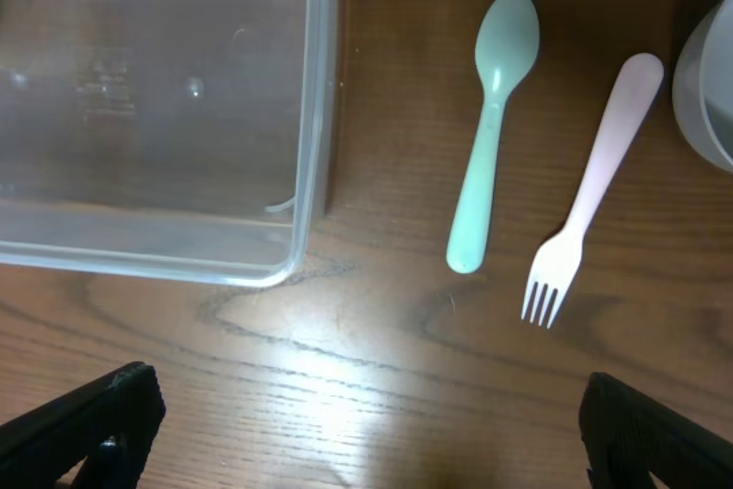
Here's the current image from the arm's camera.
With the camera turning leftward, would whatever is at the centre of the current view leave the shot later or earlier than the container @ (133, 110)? Earlier
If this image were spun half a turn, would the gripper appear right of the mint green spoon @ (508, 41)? Yes
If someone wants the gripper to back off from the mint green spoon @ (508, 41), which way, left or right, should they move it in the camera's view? Left
